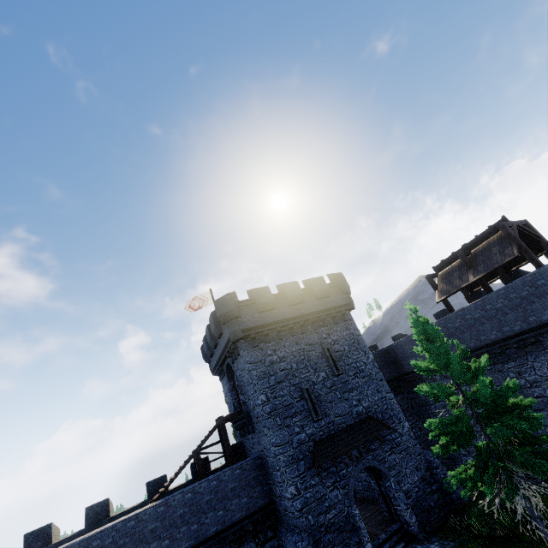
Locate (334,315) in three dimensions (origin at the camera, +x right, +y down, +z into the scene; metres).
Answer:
(4.82, 3.31, 21.86)

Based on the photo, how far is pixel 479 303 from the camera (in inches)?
690

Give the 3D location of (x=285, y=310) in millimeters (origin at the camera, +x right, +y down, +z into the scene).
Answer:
(867, 2731, 20562)

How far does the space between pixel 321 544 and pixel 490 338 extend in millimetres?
15231

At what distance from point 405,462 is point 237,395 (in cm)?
1270

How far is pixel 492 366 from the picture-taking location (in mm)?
17844

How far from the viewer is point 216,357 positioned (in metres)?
24.0

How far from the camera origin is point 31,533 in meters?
16.2

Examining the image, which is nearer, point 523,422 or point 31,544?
point 523,422

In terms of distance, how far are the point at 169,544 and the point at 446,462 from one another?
20.2 meters

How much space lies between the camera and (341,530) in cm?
1469

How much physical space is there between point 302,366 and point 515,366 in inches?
512

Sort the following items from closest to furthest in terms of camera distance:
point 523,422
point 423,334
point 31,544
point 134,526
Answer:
point 523,422 → point 423,334 → point 134,526 → point 31,544

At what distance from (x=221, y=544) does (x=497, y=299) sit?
2166cm

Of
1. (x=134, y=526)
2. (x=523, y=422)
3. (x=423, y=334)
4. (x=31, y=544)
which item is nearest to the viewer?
(x=523, y=422)

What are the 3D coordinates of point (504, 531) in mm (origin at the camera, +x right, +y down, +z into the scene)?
(10587, 11804, 12570)

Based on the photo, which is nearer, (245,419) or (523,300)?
(523,300)

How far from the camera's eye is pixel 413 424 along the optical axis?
22.5 meters

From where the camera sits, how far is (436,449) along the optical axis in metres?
12.2

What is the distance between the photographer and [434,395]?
12.1m

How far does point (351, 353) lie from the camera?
68.5 ft

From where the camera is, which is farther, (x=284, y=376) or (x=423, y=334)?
(x=284, y=376)

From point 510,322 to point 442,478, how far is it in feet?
35.5
